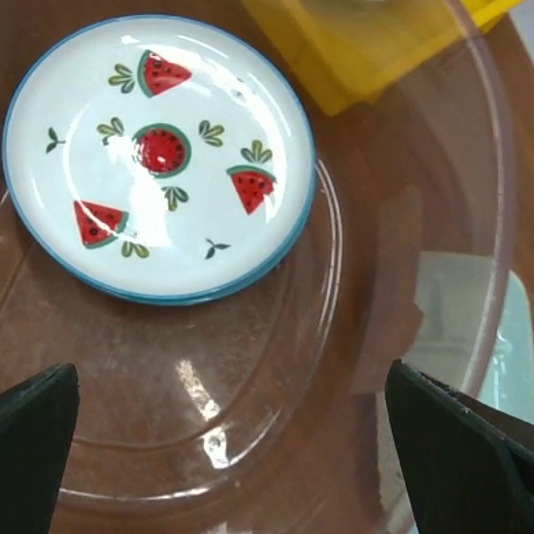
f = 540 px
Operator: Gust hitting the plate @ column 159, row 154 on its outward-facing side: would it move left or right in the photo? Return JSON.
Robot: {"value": "right"}
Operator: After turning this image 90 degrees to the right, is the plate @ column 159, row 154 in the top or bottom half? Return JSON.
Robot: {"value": "top"}
